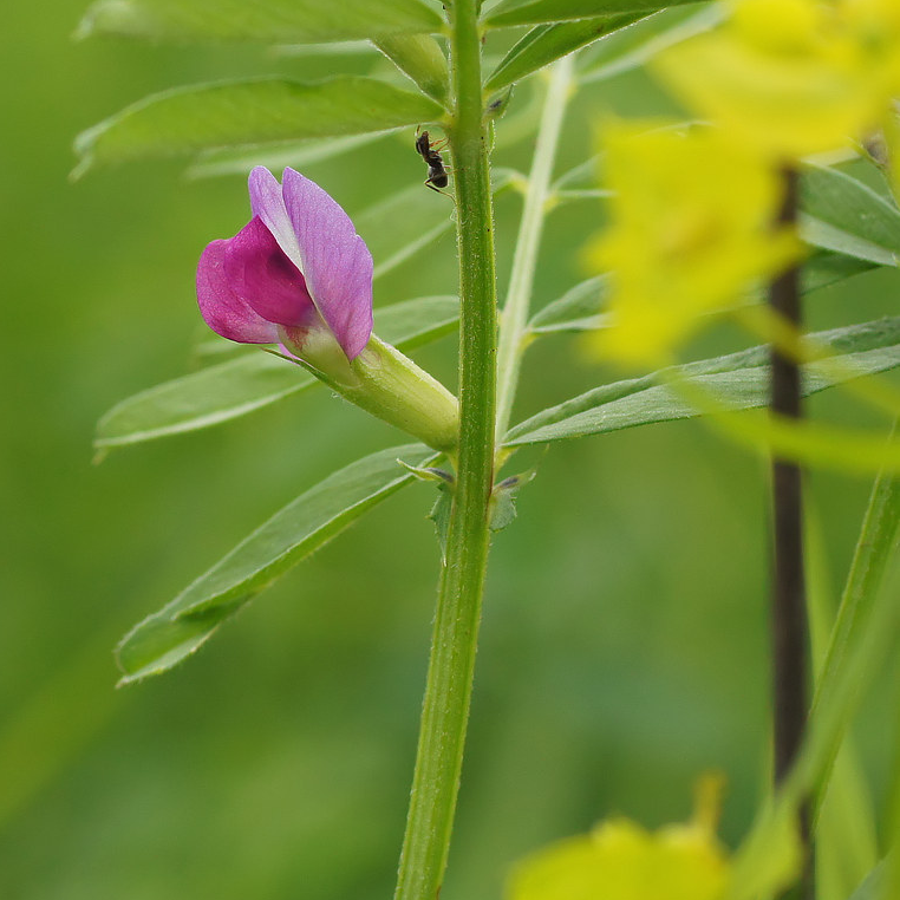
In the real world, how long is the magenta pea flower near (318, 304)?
2.0 cm
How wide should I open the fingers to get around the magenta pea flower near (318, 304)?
0.9 cm
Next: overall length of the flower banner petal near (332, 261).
1.2 cm
